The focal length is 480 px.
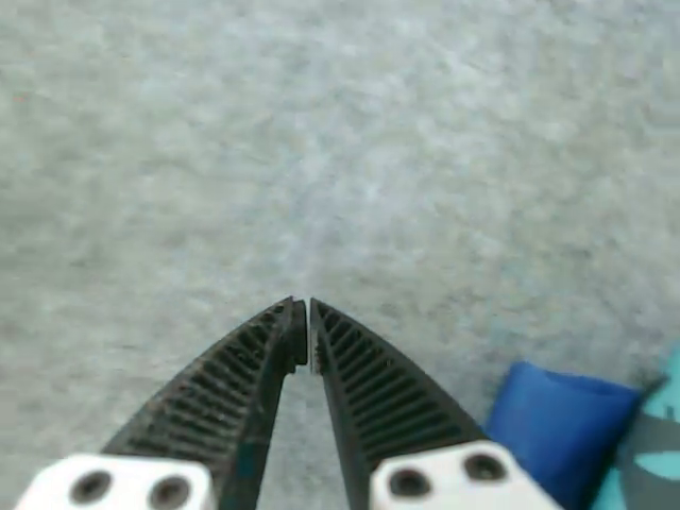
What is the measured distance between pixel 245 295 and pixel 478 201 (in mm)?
74

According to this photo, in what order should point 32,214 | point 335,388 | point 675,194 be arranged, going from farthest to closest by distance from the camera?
1. point 675,194
2. point 32,214
3. point 335,388

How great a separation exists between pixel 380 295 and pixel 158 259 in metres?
0.064

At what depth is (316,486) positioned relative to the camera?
0.471 feet

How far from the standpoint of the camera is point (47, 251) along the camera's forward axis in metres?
0.132

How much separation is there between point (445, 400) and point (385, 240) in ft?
0.190

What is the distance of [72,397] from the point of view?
135mm

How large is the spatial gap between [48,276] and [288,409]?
0.250 feet

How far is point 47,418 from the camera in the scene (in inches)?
5.28

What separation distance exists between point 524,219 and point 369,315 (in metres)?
0.055

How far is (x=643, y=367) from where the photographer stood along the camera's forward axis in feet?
0.504

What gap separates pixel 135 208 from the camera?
5.25 inches

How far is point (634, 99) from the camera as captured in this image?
0.486 ft

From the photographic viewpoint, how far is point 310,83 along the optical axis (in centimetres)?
13.7

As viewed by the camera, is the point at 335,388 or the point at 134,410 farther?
the point at 134,410

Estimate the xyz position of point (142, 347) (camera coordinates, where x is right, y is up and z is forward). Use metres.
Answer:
(-0.053, -0.028, 0.136)

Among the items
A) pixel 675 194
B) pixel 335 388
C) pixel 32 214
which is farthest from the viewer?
pixel 675 194

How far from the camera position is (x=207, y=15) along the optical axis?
0.435 feet

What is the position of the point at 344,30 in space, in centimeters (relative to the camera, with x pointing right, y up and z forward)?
(0.3, 6.2, 13.7)

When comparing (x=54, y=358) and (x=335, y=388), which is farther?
(x=54, y=358)

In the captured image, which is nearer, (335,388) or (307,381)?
(335,388)

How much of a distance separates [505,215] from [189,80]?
3.89 inches

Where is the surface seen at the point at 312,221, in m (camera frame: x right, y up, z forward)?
(-0.006, 0.008, 0.139)
